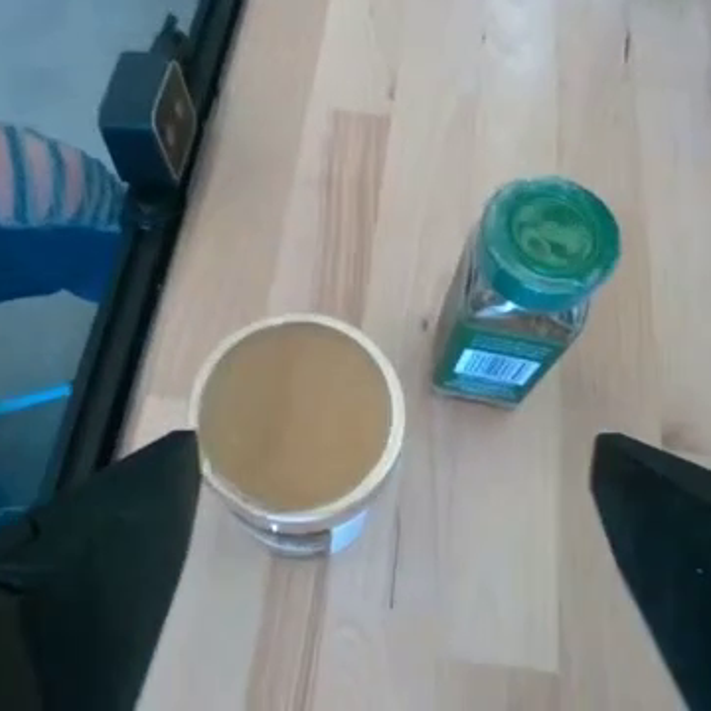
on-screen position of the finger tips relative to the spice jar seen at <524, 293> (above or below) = below
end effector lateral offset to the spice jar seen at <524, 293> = 45 mm to the right
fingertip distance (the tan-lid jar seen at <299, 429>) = 67 mm
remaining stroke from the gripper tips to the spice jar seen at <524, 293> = 97 mm
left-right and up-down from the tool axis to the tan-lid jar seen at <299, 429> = 22 mm to the left / 24 mm down
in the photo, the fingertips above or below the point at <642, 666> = above
